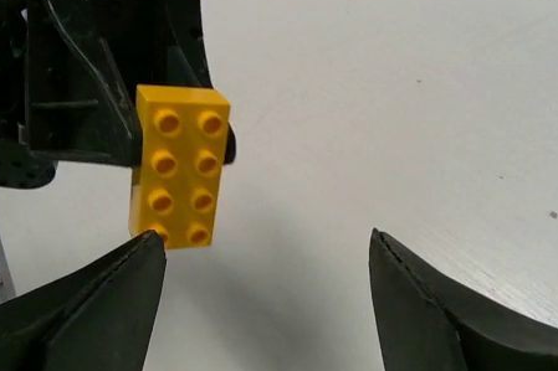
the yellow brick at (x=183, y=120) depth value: 18 cm
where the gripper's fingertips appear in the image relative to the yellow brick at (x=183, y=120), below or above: below
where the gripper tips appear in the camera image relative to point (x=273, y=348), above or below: above
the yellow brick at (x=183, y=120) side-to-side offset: 3 cm left
